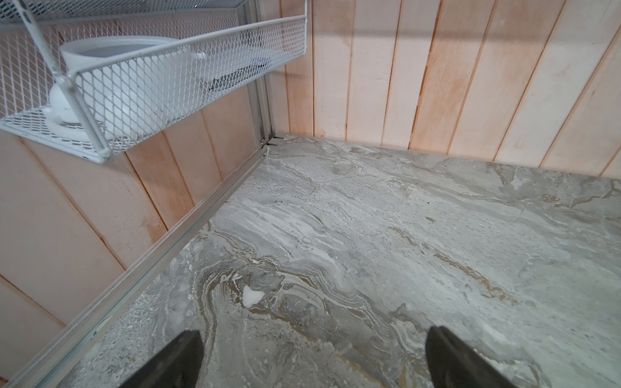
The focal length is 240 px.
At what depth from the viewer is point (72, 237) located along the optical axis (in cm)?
24.5

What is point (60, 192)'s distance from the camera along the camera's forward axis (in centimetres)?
23.0

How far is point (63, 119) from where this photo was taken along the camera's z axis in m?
0.17

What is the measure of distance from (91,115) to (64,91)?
1.4 centimetres

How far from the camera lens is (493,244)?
0.803 feet

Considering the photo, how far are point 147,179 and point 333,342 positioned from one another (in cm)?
28.4

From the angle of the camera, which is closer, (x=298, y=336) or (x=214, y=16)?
(x=298, y=336)

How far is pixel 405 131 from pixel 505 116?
142mm

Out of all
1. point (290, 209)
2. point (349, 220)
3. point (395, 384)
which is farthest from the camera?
point (290, 209)

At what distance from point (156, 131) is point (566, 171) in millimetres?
545

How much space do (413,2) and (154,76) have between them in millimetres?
346

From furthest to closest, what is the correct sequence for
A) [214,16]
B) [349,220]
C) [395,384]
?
[214,16]
[349,220]
[395,384]

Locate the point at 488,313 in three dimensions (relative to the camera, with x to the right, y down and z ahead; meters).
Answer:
(0.148, 0.093, 0.193)

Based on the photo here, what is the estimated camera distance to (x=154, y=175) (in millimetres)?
312

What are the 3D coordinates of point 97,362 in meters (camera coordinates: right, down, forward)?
(-0.163, 0.121, 0.180)

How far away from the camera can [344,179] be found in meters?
0.35

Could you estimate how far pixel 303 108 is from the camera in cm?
46.6

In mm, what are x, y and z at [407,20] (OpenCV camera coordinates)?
(139, -230, 345)

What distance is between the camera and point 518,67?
32.7 centimetres

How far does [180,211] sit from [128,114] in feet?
0.77

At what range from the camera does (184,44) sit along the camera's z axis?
0.564ft

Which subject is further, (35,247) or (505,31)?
(505,31)

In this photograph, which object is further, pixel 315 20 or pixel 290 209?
pixel 315 20
